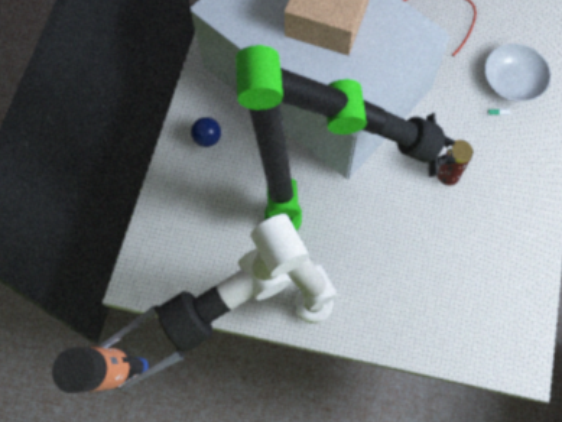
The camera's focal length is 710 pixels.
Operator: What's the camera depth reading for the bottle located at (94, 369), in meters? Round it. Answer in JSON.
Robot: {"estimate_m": 1.0}
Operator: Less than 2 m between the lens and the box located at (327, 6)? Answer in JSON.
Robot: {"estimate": true}
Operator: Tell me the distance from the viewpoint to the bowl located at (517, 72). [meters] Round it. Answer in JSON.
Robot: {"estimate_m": 1.6}
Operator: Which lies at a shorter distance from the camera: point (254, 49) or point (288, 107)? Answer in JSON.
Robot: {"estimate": "point (254, 49)"}
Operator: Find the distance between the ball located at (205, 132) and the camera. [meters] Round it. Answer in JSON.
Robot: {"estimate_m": 1.5}
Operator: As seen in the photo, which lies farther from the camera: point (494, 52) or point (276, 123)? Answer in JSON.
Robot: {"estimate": "point (494, 52)"}
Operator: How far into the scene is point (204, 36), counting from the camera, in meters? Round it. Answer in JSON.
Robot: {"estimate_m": 1.5}
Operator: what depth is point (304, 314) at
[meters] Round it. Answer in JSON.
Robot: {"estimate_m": 1.4}
